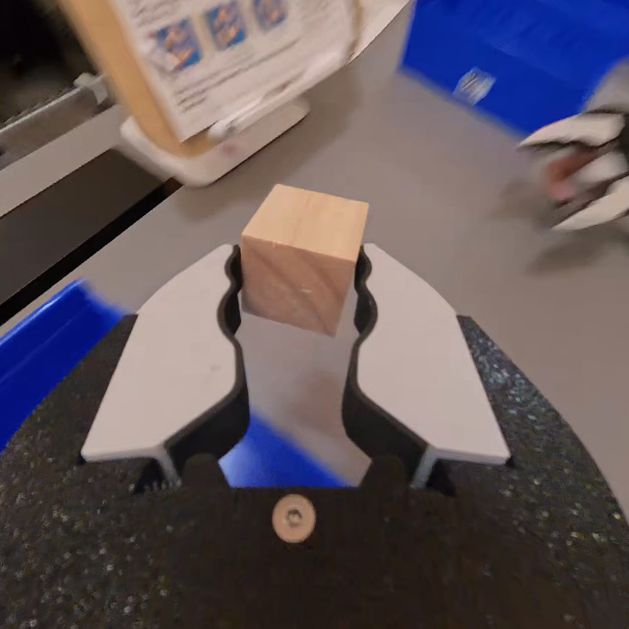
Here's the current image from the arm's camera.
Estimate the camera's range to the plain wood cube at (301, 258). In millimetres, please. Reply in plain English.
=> In this image, the depth of the plain wood cube at (301, 258) is roughly 114 millimetres.
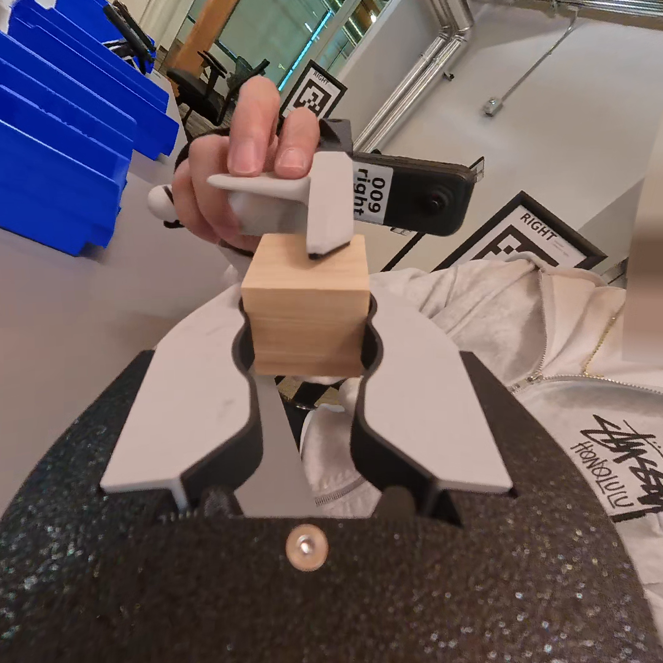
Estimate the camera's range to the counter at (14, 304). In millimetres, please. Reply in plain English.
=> In this image, the depth of the counter at (14, 304) is roughly 260 millimetres.
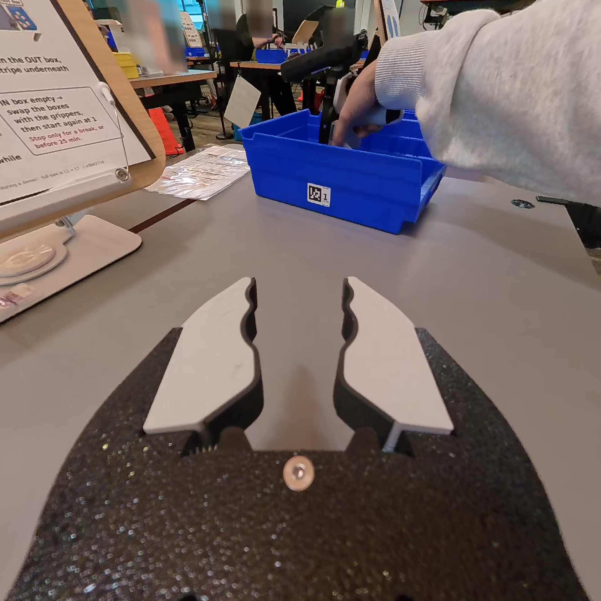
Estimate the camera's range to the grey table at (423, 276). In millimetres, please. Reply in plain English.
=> In this image, the depth of the grey table at (423, 276) is roughly 306 millimetres.
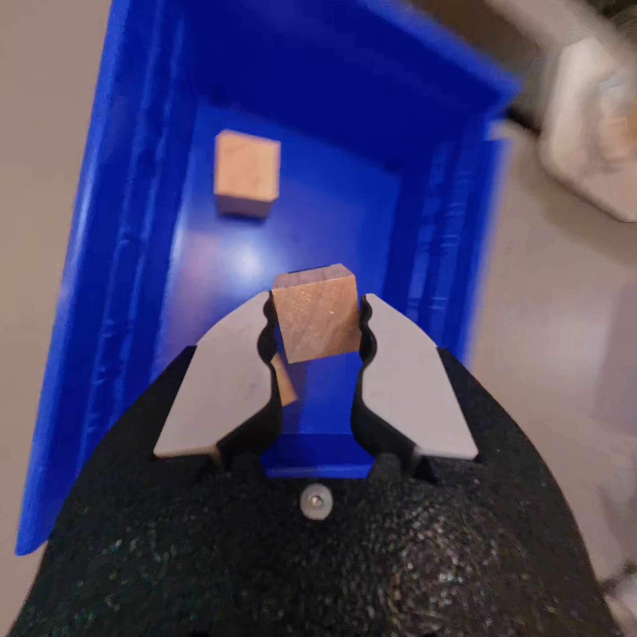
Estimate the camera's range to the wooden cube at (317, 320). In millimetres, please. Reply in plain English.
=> In this image, the depth of the wooden cube at (317, 320) is roughly 126 millimetres.
